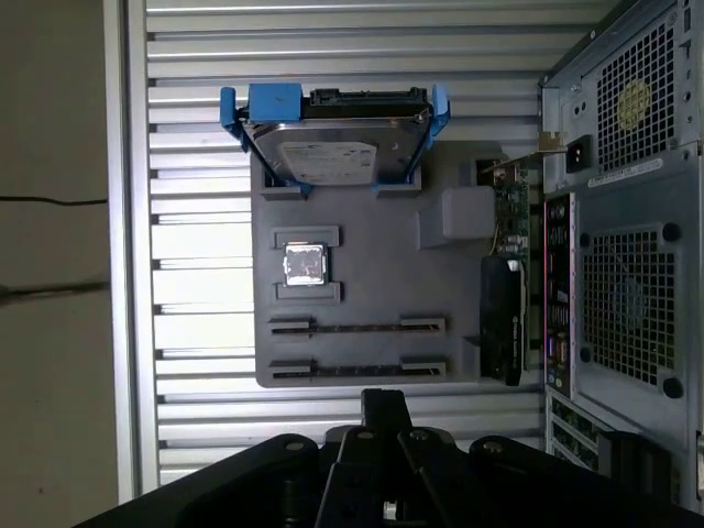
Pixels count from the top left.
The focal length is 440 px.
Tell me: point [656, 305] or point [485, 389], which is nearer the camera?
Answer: point [656, 305]
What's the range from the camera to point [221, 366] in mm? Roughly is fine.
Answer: 379 millimeters
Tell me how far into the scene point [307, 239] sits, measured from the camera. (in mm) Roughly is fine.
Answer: 360 millimeters
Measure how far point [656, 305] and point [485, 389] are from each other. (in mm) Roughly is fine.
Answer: 172 millimeters
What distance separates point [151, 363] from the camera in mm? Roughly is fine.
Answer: 377 millimeters
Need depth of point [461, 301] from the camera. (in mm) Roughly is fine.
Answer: 370 millimeters
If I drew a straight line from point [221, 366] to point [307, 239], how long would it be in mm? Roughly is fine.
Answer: 136 millimeters
